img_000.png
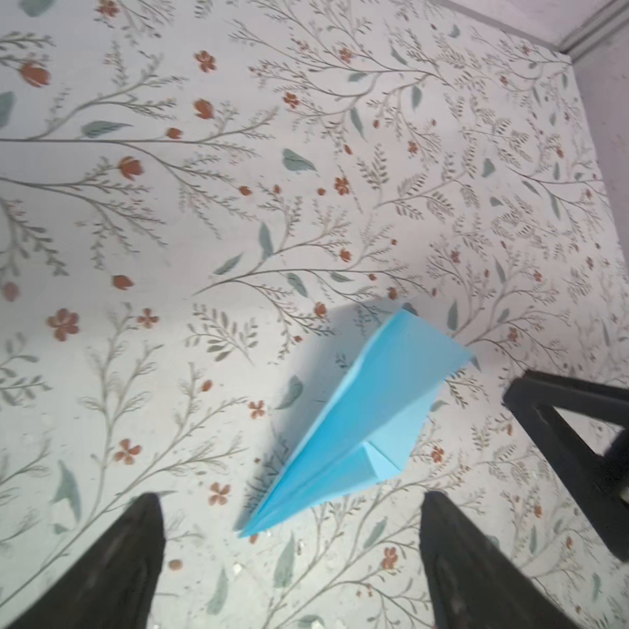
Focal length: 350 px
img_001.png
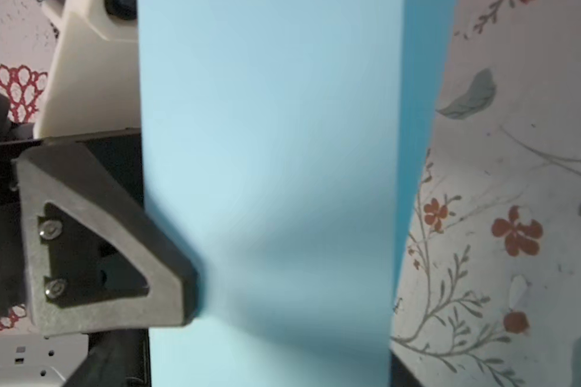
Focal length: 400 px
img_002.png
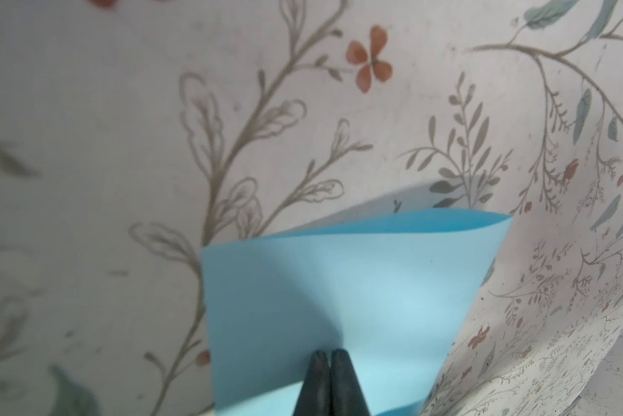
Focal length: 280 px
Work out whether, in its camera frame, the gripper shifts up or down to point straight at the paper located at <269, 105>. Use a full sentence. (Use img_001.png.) In image space, the end effector points at the paper located at <269, 105> after moving up.
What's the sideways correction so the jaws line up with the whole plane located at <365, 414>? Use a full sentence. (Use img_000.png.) The left/right gap between the gripper fingers and the whole plane located at <365, 414> measures 53 millimeters to the right.
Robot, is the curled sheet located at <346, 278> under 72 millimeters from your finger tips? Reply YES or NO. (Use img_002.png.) YES.
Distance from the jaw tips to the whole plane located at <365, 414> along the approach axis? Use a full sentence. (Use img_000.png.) The forward offset of the whole plane located at <365, 414> from the gripper's fingertips along the tool axis is 134 millimeters.
